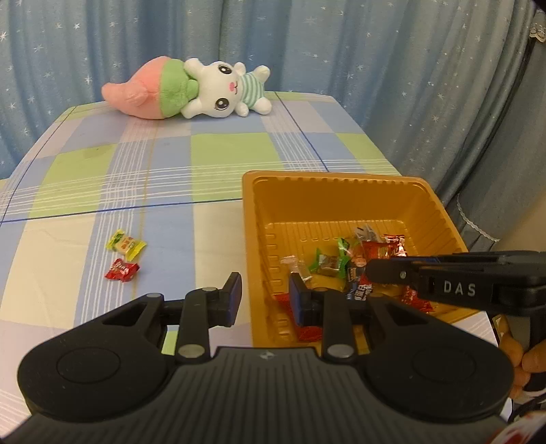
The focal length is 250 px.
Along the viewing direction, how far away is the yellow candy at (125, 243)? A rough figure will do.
Depth: 11in.

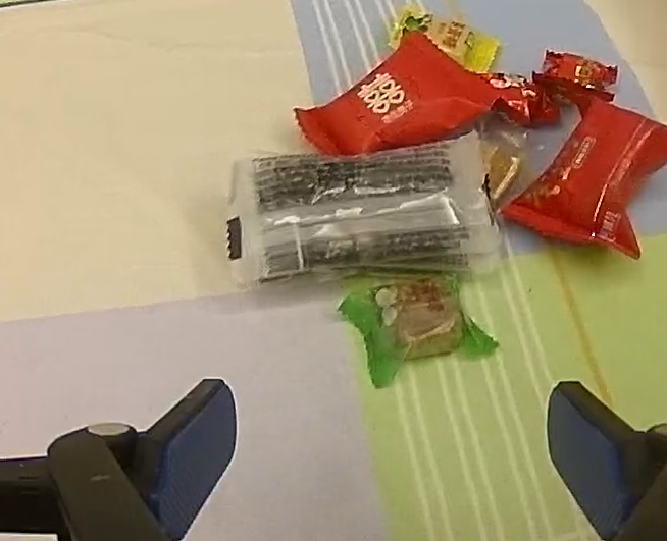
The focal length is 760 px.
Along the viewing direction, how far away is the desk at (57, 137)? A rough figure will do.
Depth: 11in.

